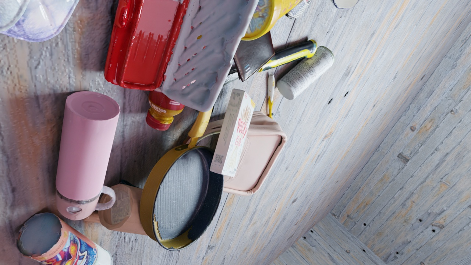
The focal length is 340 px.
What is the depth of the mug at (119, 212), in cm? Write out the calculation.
Edges: (83, 220), (140, 220)
Physical span across the line of sight: about 10.5 cm
Apparent span = 140 - 83 = 57 px
Depth = focal length * physical span / apparent span = 340 * 10.5 / 57 = 62.6 cm
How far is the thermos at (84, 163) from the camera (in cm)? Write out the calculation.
Edges: (90, 91), (84, 219)
Physical span across the line of sight: about 18.2 cm
Apparent span = sqrt((90 - 84)^2 + (219 - 91)^2) = 128 px
Depth = focal length * physical span / apparent span = 340 * 18.2 / 128 = 48.3 cm
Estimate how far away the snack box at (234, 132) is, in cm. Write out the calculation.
Edges: (244, 90), (221, 174)
Physical span across the line of sight: about 16.5 cm
Apparent span = sqrt((244 - 221)^2 + (174 - 90)^2) = 87 px
Depth = focal length * physical span / apparent span = 340 * 16.5 / 87 = 64.5 cm
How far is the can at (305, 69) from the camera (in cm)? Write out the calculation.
Edges: (281, 94), (331, 50)
Physical span across the line of sight: about 15.8 cm
Apparent span = sqrt((331 - 281)^2 + (94 - 50)^2) = 67 px
Depth = focal length * physical span / apparent span = 340 * 15.8 / 67 = 80.2 cm
